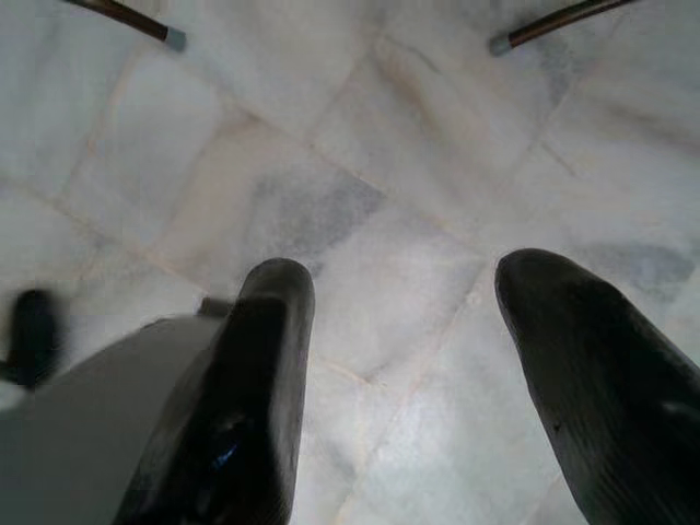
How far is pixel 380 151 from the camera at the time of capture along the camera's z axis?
2.130 feet

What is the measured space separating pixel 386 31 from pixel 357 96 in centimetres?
10.9

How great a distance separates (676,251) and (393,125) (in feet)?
1.585

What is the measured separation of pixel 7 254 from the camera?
0.607 metres

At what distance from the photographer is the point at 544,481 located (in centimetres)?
66.2

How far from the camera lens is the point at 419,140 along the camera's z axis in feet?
2.147

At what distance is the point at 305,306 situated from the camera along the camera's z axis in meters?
0.091

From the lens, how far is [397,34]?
65.4 cm

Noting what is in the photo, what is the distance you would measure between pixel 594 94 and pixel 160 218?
67.5cm

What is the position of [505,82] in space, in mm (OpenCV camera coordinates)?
(231, -263, 665)

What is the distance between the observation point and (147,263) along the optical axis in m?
0.618

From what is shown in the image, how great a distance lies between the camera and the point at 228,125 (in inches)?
24.78

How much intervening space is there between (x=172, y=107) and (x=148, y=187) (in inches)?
4.64

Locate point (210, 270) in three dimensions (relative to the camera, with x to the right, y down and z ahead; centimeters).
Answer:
(-20.0, 1.9, 62.5)

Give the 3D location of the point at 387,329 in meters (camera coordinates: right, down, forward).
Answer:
(0.052, 0.106, 0.646)

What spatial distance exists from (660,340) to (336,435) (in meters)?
0.626

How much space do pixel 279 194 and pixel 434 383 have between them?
35.6 centimetres

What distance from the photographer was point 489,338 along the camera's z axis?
2.154 ft
